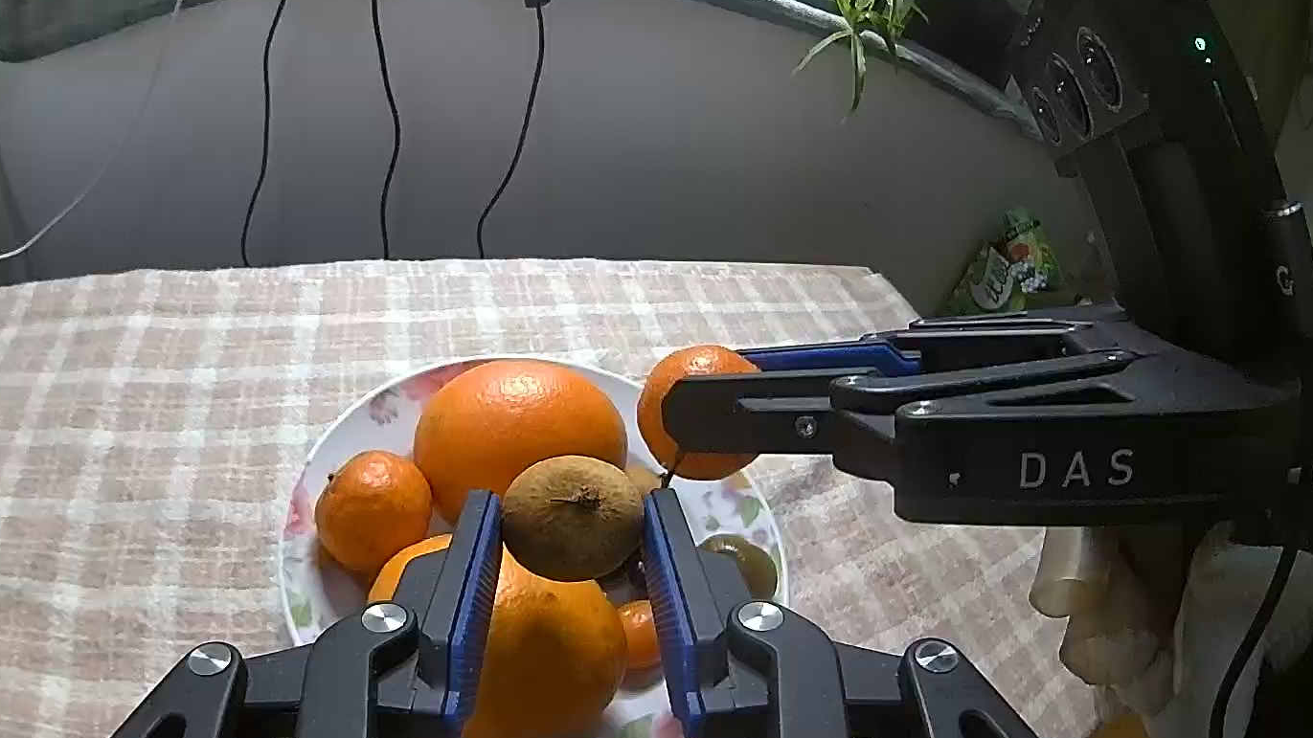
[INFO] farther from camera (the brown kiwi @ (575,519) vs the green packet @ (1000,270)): the green packet
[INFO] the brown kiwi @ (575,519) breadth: 1.1 inches
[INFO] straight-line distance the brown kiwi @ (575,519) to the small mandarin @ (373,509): 3.1 inches
